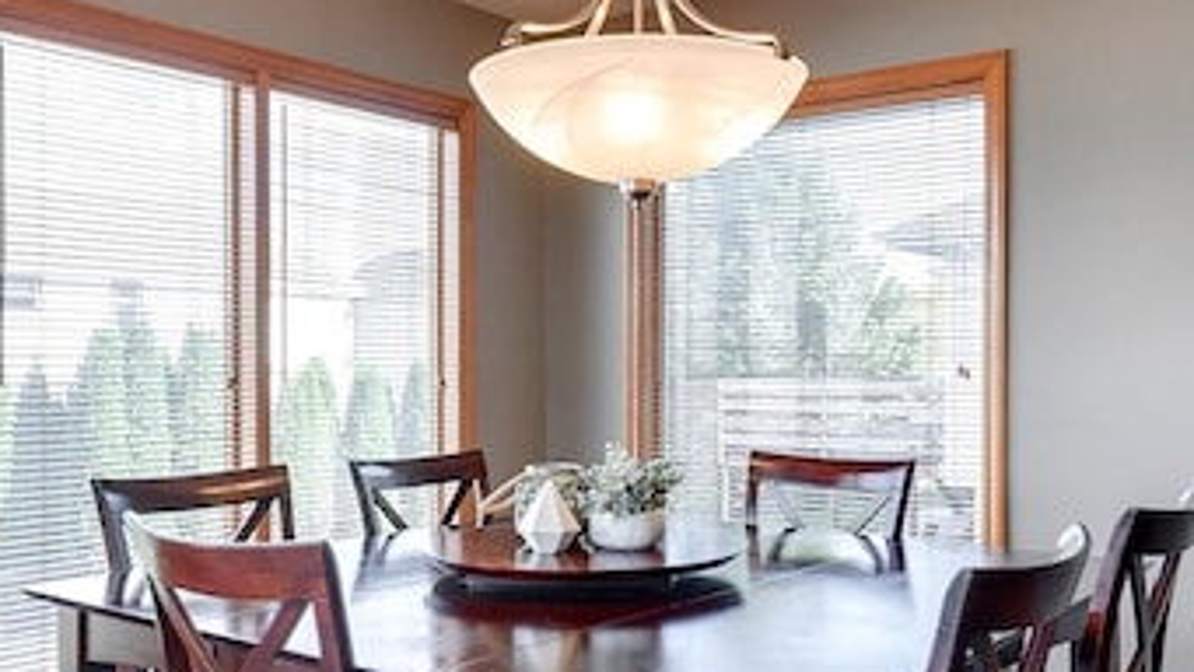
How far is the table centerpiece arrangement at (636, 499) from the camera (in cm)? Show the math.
Opposite edges: (618, 446), (618, 552)
Real size ≈ 20.1 cm
Size in pixels = 552 - 446 = 106 px
Focal length ≈ 1220 px
Distance from the camera = focal length × real size / size in pixels = 1220 × 20.1 / 106 = 231.3 cm
